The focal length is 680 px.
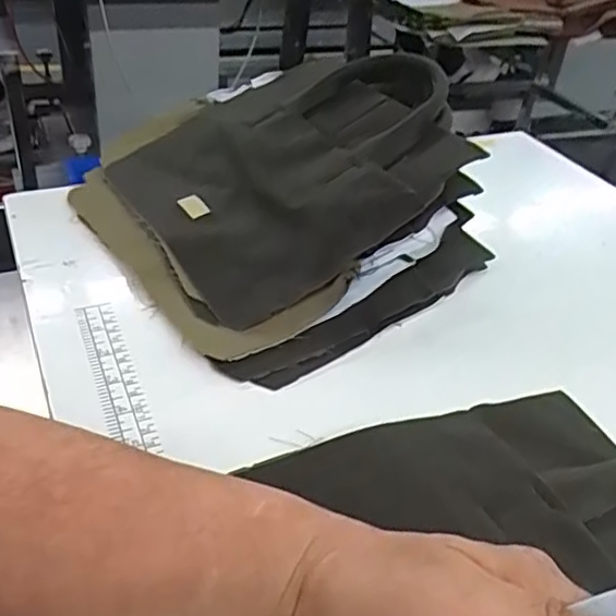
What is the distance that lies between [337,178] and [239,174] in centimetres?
8.9

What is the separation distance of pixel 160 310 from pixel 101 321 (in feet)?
0.125

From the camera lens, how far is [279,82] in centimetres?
62.3

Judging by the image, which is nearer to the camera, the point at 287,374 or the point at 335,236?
the point at 287,374

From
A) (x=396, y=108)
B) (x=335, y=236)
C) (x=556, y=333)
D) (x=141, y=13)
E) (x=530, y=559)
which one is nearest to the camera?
(x=530, y=559)

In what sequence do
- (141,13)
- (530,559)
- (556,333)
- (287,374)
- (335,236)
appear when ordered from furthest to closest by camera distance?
(141,13)
(556,333)
(335,236)
(287,374)
(530,559)

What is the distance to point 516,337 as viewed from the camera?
0.483 m

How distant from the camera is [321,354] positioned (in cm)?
41.7

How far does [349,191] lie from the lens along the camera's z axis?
47.5 cm

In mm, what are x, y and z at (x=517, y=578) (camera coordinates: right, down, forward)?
(69, 89, 224)

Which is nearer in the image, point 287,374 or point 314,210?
point 287,374

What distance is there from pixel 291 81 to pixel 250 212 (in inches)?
7.33

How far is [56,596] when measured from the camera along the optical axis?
0.787ft

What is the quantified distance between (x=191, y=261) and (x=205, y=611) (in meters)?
0.263

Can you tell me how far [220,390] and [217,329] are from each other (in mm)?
46

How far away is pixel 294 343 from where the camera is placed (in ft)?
1.374

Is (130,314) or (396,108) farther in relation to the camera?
(396,108)

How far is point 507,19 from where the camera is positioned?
67.86 inches

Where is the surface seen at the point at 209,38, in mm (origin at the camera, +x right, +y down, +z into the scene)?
(-295, -811, 2044)

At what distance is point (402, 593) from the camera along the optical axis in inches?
8.54

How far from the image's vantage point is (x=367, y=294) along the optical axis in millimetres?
447

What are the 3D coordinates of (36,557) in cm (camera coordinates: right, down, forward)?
(-9.5, 8.7, 23.8)

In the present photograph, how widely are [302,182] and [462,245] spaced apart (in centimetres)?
12.4
